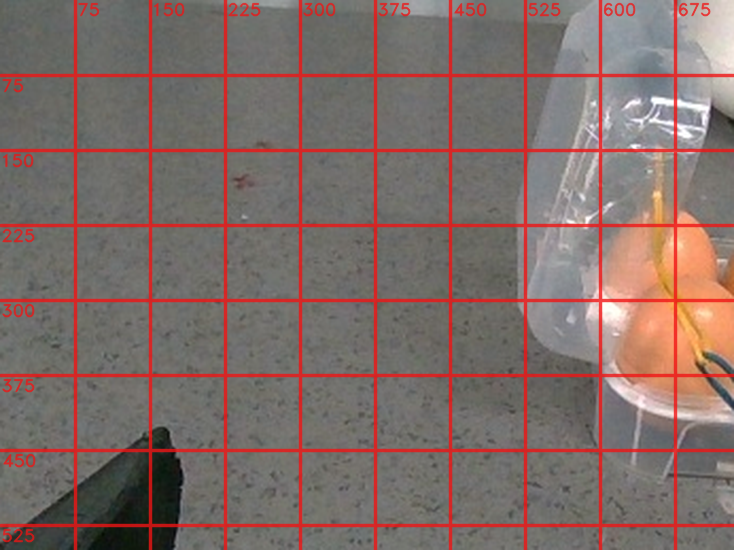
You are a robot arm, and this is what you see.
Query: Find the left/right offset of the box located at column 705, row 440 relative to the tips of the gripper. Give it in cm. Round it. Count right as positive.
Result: 7
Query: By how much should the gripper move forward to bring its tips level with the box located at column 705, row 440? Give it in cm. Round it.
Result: 12
